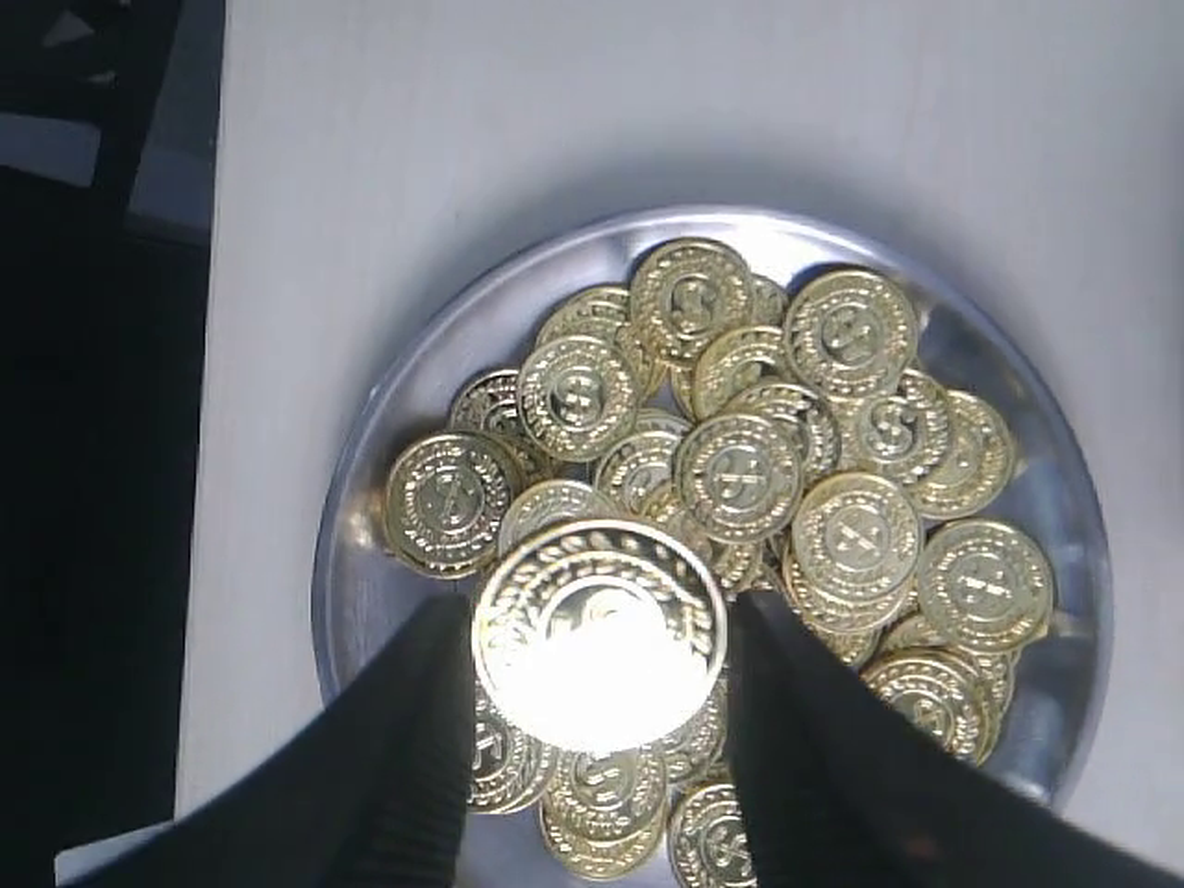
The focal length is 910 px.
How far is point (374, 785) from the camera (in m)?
0.074
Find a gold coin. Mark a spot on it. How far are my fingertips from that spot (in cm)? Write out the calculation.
Where the fingertips would meet: pixel (600, 663), depth ≈ 12.0 cm
Gold coin: pixel (454, 481), depth ≈ 24.1 cm
Forward = object depth − fingertip depth = 24.1 − 12.0 = 12.1 cm
Right of the fingertips ≈ -3.7 cm
Down from the fingertips ≈ -1.4 cm
Total distance = √(forward² + right² + down²) = √(12.1² + (-3.7)² + (-1.4)²) = 12.7 cm
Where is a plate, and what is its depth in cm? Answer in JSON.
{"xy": [363, 592], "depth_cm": 24.3}
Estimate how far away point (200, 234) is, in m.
0.262
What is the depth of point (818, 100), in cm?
25.6
